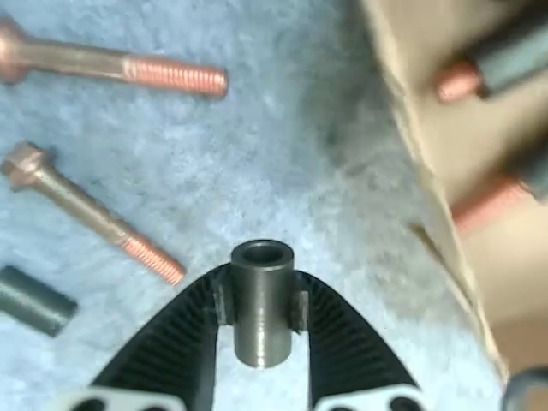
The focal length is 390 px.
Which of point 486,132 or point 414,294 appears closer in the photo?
point 486,132

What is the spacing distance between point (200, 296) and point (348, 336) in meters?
0.042

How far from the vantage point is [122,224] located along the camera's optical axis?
0.146 meters

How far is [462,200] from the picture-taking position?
13.7 cm

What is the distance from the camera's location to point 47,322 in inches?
6.45

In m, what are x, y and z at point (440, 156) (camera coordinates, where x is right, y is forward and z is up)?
(0.052, 0.129, 0.017)

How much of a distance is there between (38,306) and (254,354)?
0.104 metres

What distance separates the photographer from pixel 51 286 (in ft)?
0.560

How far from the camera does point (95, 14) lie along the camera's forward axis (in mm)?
116

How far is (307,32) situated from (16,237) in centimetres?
14.1

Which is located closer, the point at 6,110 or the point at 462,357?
the point at 6,110

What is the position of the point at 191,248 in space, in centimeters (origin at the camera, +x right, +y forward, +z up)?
(-3.8, 15.7, -1.7)

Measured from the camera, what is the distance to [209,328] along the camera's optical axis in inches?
3.89

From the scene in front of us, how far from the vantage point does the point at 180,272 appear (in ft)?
0.514

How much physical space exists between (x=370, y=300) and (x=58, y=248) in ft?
0.432

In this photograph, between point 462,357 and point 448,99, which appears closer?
point 448,99

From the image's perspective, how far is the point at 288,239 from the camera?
0.152 metres
